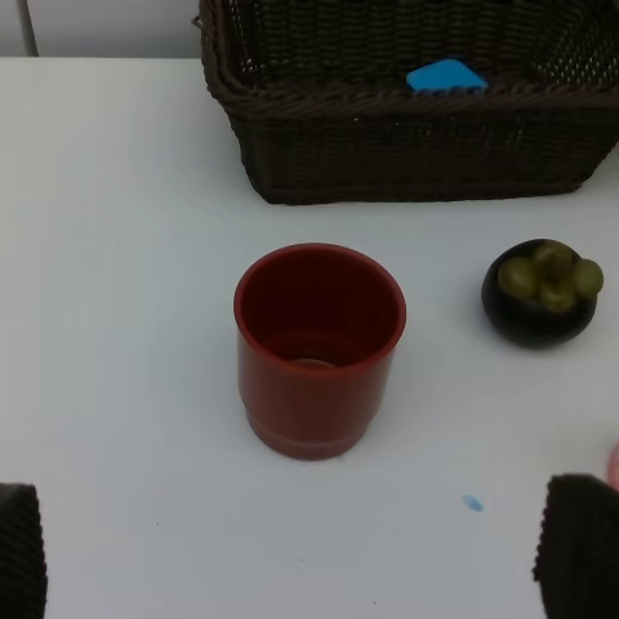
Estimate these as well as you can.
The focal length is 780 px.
A gripper closing on the red cup needs an opening of about 0.075 m.
Taking depth into account, the dark basket at [306, 74] and the red cup at [317, 308] are 0.288 m apart.
The camera is separated from the blue eraser by 0.607 m.
The maximum extent of the red cup is roughly 0.117 m.
